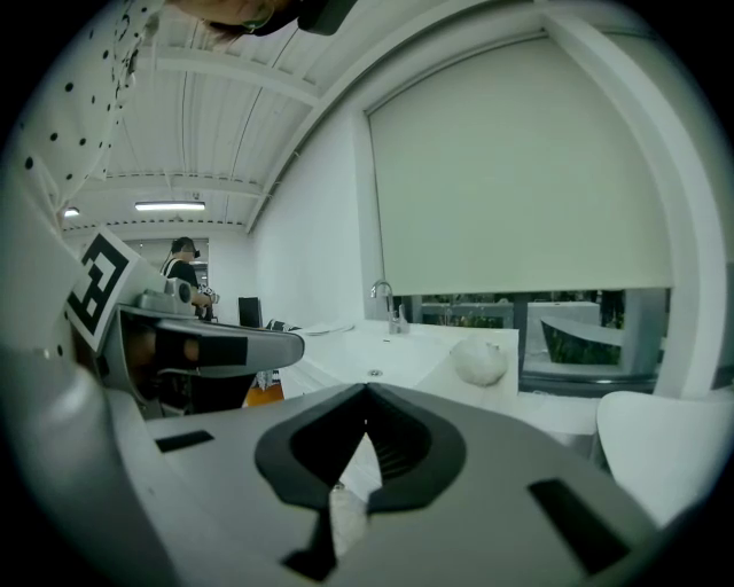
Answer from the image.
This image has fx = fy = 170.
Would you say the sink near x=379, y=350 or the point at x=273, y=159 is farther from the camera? the point at x=273, y=159
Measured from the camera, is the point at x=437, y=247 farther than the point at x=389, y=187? no
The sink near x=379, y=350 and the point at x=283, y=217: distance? 2.031m
